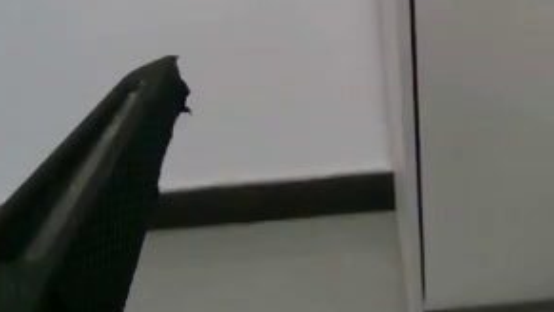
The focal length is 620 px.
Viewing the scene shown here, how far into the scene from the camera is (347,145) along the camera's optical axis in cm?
77.4

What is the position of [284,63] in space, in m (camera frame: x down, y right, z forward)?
(-0.107, 0.011, 0.709)

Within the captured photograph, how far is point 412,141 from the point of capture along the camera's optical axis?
44.0cm

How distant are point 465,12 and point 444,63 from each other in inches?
1.56

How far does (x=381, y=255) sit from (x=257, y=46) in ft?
0.989

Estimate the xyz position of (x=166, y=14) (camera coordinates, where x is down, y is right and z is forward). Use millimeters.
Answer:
(-155, -116, 682)

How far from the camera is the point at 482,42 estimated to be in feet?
1.274

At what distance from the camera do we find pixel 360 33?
67.7 centimetres

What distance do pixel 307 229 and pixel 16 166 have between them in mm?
367

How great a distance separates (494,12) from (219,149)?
47.1 cm

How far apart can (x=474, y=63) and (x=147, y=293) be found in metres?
0.548

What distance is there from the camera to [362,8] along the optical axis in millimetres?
659

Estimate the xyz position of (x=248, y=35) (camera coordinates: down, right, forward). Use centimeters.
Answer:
(-13.5, -2.9, 69.1)

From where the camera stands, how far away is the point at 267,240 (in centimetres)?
82.1

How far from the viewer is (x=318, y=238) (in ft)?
2.649

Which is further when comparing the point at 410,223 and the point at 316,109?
the point at 316,109

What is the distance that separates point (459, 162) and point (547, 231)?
120mm

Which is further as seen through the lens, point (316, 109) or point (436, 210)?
point (316, 109)

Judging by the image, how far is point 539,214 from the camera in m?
0.492

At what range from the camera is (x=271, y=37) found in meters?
0.690
